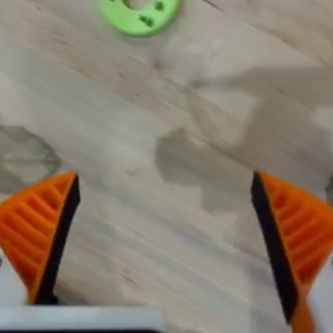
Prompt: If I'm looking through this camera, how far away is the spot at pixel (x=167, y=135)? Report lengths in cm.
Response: Looks like 44 centimeters.

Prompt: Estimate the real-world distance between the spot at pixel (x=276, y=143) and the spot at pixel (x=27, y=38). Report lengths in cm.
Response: They're about 31 centimeters apart.

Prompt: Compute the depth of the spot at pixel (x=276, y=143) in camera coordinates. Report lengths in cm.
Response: Close to 42 centimeters.

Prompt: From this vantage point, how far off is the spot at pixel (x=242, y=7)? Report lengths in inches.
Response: 16 inches from the camera.

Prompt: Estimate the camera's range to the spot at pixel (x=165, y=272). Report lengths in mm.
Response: Maybe 474 millimeters.

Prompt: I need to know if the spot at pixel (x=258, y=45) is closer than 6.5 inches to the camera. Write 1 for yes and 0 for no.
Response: 0

